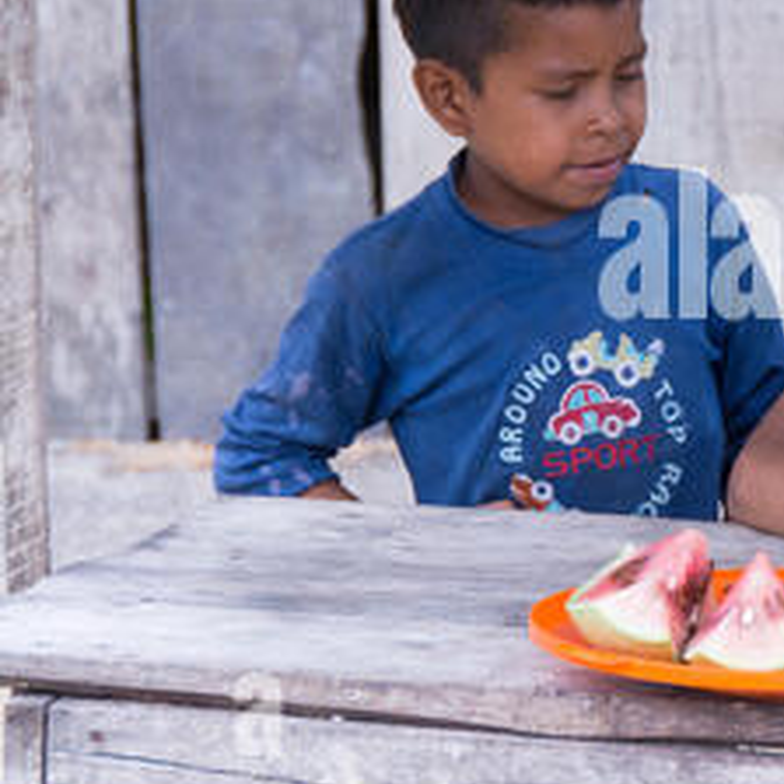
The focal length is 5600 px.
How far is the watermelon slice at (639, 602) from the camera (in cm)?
362.3
